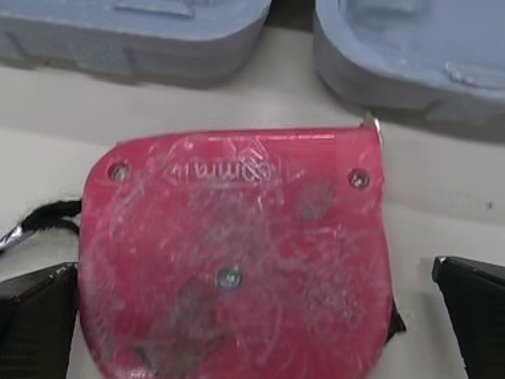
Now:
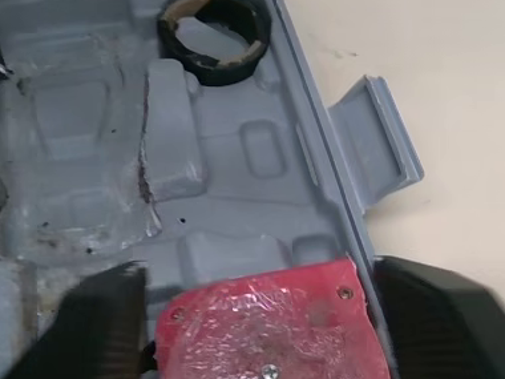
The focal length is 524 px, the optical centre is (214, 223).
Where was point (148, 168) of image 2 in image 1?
out of view
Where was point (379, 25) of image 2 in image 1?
out of view
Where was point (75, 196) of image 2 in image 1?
out of view
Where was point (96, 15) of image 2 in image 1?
out of view
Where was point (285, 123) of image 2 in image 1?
out of view
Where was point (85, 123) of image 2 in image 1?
out of view
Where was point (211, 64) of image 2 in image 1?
out of view
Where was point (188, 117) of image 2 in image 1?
out of view
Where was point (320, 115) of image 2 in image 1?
out of view
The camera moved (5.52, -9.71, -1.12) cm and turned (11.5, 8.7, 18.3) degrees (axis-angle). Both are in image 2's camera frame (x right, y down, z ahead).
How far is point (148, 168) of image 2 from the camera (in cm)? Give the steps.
Match in image 1: out of view, so can't triangulate
Depth by eye ~ 17.7 cm
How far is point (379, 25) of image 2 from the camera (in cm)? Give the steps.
Match in image 1: out of view, so can't triangulate
Depth by eye ~ 22.9 cm
